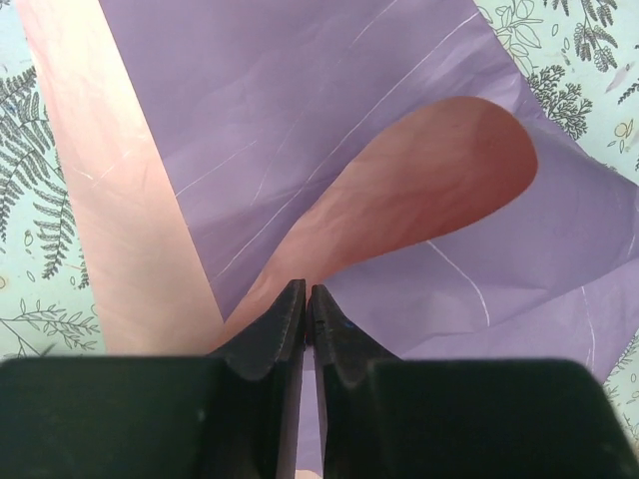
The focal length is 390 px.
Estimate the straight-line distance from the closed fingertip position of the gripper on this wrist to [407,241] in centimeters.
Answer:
5.8

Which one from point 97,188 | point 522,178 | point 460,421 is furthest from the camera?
point 97,188

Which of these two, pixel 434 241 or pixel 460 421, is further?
pixel 434 241

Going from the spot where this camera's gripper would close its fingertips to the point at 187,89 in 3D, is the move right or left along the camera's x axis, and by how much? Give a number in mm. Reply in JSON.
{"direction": "left", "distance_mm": 46}

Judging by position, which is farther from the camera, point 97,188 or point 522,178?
point 97,188

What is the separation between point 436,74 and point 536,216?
7.9cm

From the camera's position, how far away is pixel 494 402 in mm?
32

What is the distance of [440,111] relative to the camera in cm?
17.4

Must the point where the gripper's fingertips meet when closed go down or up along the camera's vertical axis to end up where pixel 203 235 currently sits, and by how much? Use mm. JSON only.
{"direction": "up", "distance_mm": 22}

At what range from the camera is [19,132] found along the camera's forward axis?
0.20 metres

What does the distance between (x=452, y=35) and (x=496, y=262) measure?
105mm

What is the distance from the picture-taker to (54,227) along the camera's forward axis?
213 mm

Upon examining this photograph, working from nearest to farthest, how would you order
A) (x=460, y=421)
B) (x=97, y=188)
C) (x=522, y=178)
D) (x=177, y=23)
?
1. (x=460, y=421)
2. (x=177, y=23)
3. (x=522, y=178)
4. (x=97, y=188)

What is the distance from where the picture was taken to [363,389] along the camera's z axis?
42 mm

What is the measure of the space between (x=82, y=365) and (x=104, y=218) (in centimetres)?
20.5

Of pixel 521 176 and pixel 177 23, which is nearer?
pixel 177 23

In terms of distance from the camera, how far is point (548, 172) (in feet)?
0.59

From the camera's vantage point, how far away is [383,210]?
17.7cm

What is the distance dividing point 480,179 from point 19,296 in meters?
0.26

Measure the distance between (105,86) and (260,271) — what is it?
122mm

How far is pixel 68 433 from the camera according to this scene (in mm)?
30

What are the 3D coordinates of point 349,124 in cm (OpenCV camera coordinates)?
(1.8, -5.6, 18.5)

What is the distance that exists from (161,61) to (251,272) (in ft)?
0.37

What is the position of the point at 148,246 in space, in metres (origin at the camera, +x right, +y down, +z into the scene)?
(-0.093, 0.002, 0.221)

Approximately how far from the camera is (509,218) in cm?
17.7

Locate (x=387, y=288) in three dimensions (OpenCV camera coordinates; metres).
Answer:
(0.036, 0.021, 0.184)

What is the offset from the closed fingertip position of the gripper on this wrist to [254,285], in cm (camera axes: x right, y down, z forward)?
(-3.0, 0.6, 6.7)
